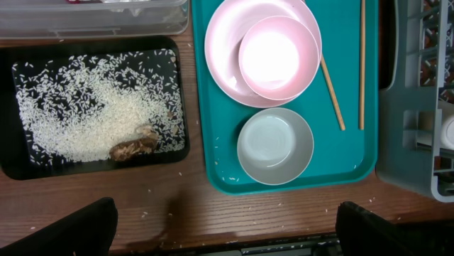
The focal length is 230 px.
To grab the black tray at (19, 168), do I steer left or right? left
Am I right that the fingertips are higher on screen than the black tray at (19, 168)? no
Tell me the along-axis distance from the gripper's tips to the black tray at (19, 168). around 22.5 cm
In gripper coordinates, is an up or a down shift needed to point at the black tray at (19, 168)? down
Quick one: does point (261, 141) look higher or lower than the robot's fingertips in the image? higher
